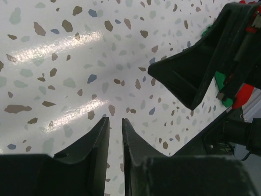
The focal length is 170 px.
Measured only along the gripper's pointing direction, how far away from the fingertips is the red t-shirt @ (245, 95) (millimetres)? Roughly is fine.
=> roughly 195 mm
you're the gripper. is the green t-shirt @ (219, 79) less than 1000 mm from your fingertips? Return a boolean.
=> true
Which side of the fingers is the red t-shirt @ (245, 95) on, and how far over (millimetres)? Roughly is fine.
=> right 316 mm
